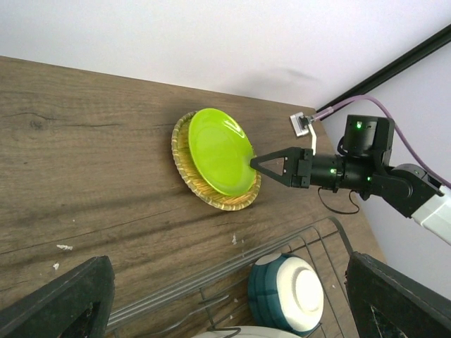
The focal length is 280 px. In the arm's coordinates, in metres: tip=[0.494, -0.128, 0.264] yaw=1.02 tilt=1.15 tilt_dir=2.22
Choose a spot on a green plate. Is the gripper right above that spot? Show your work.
Green plate: pixel (221, 151)
Where the gripper would land: (66, 322)
Gap right in the image ≈ 0.163 m
Gap up in the image ≈ 0.266 m
Image right, in the arm's axes = (cos(yaw), sin(yaw)) = (cos(1.02), sin(1.02)) = (0.523, 0.852)
Image up, in the arm's axes = (-sin(yaw), cos(yaw)) = (-0.852, 0.523)
Move = gap right * image right + gap up * image up = 0.163 * (0.523, 0.852) + 0.266 * (-0.852, 0.523) = (-0.141, 0.278) m
Target = tip + move = (0.494, -0.128) + (-0.141, 0.278) = (0.353, 0.150) m
Length of the move = sqrt((-0.141)^2 + 0.278^2) = 0.312 m
Lined up (within 0.02 m)? 0.312 >= 0.02, so no
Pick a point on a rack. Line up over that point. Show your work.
Rack: pixel (224, 278)
Where the gripper would land: (66, 322)
Gap right in the image ≈ 0.188 m
Gap up in the image ≈ 0.065 m
Image right, in the arm's axes = (cos(yaw), sin(yaw)) = (cos(1.02), sin(1.02)) = (0.523, 0.852)
Image up, in the arm's axes = (-sin(yaw), cos(yaw)) = (-0.852, 0.523)
Move = gap right * image right + gap up * image up = 0.188 * (0.523, 0.852) + 0.065 * (-0.852, 0.523) = (0.043, 0.194) m
Target = tip + move = (0.494, -0.128) + (0.043, 0.194) = (0.537, 0.066) m
Length of the move = sqrt(0.043^2 + 0.194^2) = 0.199 m
Lined up to begin with (within 0.02 m)? 0.199 >= 0.02, so no
